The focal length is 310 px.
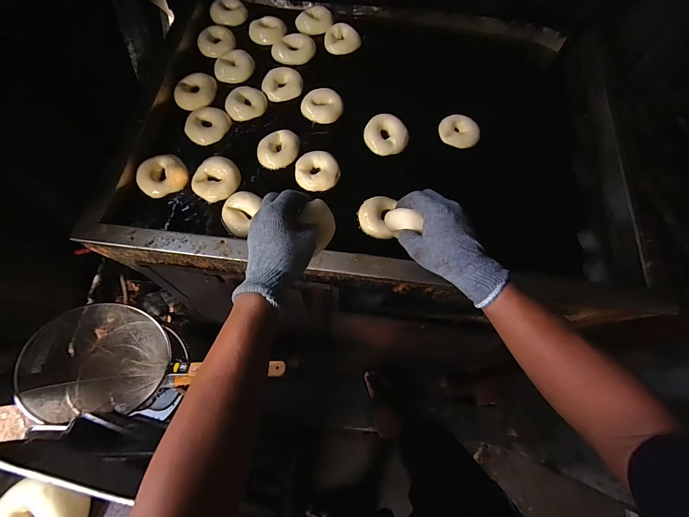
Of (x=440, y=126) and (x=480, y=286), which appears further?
(x=440, y=126)

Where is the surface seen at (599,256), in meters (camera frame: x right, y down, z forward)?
(0.526, -0.005, 0.636)

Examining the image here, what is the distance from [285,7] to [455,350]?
117.7 cm

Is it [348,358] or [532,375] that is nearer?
[532,375]

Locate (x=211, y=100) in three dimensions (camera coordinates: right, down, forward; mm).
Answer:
(-319, -379, 743)

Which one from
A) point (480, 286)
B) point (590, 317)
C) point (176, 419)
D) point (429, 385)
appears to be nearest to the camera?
point (176, 419)

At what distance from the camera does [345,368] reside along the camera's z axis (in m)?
1.205

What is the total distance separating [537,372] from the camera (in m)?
0.356

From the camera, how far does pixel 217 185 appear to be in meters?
0.655

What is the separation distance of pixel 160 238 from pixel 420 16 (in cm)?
97.0

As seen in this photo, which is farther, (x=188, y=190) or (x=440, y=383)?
(x=440, y=383)

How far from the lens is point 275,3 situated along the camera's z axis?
2.911ft

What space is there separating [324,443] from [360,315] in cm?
70.7

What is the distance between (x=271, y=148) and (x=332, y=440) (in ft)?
3.500

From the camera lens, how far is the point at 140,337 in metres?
0.913

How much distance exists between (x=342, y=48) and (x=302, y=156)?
1.268ft

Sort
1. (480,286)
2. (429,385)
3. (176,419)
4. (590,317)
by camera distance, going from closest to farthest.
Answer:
(176,419) < (480,286) < (590,317) < (429,385)

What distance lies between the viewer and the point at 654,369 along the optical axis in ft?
2.108

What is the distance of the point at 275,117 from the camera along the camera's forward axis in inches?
29.27

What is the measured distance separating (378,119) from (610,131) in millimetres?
533

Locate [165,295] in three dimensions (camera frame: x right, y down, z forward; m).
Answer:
(-0.716, 0.146, 1.235)

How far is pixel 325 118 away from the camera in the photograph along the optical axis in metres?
0.737

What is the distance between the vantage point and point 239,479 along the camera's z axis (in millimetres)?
264
